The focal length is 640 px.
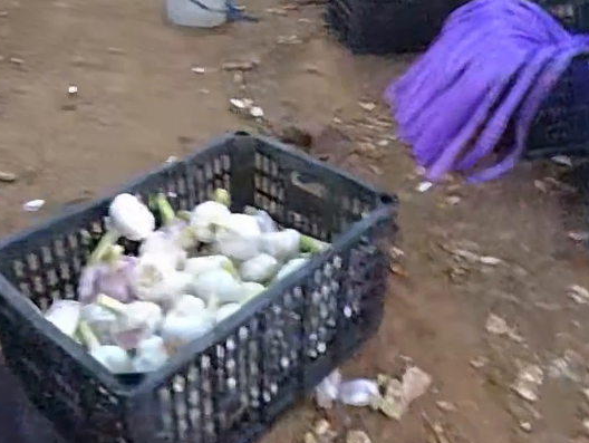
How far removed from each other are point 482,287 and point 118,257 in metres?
0.589

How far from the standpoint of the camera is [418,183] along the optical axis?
4.186 feet

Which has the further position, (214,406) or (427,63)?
(427,63)

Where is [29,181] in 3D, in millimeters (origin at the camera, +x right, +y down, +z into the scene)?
(-543, -83, 1287)

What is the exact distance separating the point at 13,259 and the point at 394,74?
1.133 metres

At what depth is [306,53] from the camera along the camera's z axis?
6.144 ft

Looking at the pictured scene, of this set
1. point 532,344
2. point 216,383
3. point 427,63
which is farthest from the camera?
point 427,63

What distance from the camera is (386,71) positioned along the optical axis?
5.402 feet

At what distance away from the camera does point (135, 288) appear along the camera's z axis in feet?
2.485

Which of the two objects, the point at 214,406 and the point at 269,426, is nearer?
the point at 214,406

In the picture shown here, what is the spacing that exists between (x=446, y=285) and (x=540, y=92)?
45.2 centimetres

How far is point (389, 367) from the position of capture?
3.004 ft

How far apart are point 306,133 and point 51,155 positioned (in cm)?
55.0

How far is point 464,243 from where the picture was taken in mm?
1115

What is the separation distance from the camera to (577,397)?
0.868 m

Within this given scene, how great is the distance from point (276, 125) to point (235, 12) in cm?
80.7

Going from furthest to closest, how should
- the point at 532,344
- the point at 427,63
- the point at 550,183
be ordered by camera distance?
the point at 427,63 → the point at 550,183 → the point at 532,344

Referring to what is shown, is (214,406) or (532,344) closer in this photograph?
(214,406)

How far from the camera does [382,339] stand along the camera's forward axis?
3.132ft

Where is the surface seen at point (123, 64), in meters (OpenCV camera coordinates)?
(-0.494, -0.454, 1.796)

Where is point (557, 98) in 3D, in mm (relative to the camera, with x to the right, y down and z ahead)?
(504, -237, 1224)

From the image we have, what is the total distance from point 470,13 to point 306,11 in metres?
1.068

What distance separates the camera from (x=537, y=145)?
49.60 inches
